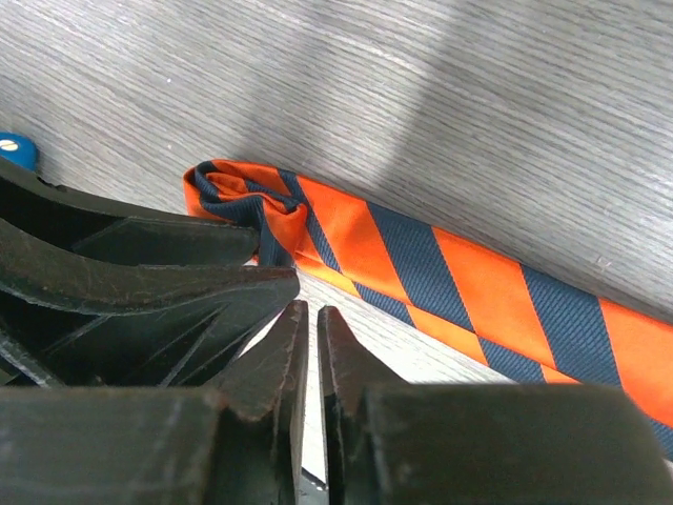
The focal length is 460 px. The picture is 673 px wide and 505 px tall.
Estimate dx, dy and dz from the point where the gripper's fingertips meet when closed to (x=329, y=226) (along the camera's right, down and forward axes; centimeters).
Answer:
(0.6, -3.0, 3.2)

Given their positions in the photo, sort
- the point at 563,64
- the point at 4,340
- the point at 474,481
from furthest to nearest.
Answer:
1. the point at 563,64
2. the point at 4,340
3. the point at 474,481

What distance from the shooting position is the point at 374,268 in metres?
0.178

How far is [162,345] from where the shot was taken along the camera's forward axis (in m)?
0.135

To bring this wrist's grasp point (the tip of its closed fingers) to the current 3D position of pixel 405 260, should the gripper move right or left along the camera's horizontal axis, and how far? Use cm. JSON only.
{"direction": "right", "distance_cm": 3.4}

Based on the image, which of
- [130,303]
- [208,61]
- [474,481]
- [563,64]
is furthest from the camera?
[208,61]

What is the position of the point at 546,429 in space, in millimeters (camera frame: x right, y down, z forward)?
(15, 13, 33)

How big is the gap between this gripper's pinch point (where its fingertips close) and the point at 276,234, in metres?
0.042

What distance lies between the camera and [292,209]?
0.182 m

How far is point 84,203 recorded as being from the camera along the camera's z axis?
13.5cm

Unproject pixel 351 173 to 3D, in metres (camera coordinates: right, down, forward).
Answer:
(0.006, -0.031, 0.177)

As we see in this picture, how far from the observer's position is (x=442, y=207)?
16.8 cm

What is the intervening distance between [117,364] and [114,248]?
0.127 ft

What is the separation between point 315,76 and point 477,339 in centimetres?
11.5

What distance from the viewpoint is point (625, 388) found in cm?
15.3

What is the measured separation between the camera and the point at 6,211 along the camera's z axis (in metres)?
0.117

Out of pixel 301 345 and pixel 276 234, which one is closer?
pixel 301 345

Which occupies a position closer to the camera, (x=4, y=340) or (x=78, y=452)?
(x=78, y=452)

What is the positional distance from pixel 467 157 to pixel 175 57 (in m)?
0.128

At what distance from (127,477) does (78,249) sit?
12.4cm

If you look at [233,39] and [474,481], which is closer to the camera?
[474,481]

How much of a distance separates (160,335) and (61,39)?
17.2 cm

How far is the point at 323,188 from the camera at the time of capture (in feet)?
0.586

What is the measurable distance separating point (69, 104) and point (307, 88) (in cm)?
14.1

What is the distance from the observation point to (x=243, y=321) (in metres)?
0.160

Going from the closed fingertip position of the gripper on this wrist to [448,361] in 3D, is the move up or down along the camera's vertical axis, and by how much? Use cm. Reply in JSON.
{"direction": "down", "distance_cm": 2.6}

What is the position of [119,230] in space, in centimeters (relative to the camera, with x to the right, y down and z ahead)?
(-6.9, -0.7, 14.1)
